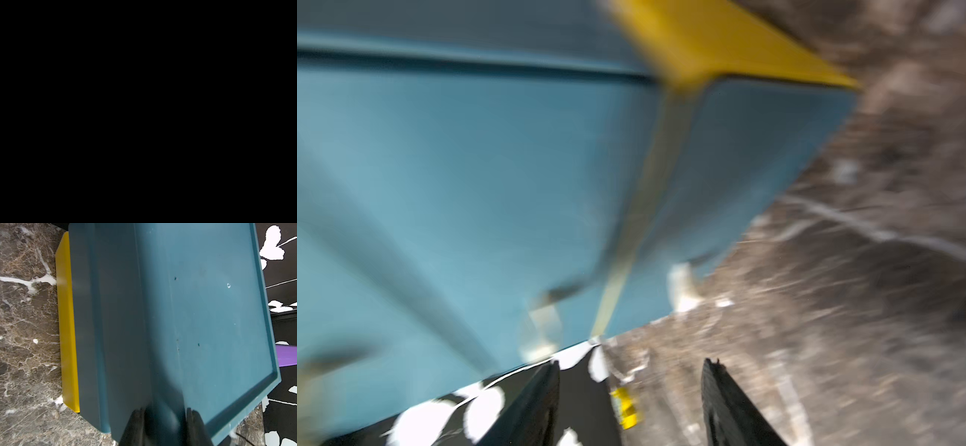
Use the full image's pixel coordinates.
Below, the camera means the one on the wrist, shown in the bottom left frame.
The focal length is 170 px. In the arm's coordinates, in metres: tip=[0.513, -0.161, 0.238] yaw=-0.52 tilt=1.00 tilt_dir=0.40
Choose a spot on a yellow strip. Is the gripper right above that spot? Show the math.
Yellow strip: at (67, 331)
Spot straight below the gripper: (170, 418)
Gap right in the image ≈ -0.018 m
Gap up in the image ≈ 0.070 m
Image right, in the arm's axes = (cos(yaw), sin(yaw)) = (cos(-0.52), sin(-0.52)) = (0.868, -0.497)
Image up, in the arm's axes = (-sin(yaw), cos(yaw)) = (0.497, 0.868)
Move = gap right * image right + gap up * image up = -0.018 * (0.868, -0.497) + 0.070 * (0.497, 0.868) = (0.019, 0.070) m
Target = tip + move = (0.513, -0.161) + (0.019, 0.070) = (0.532, -0.091) m
Length of the move = sqrt(0.019^2 + 0.070^2) = 0.073 m
Lined up (within 0.02 m)? 0.073 >= 0.02, so no
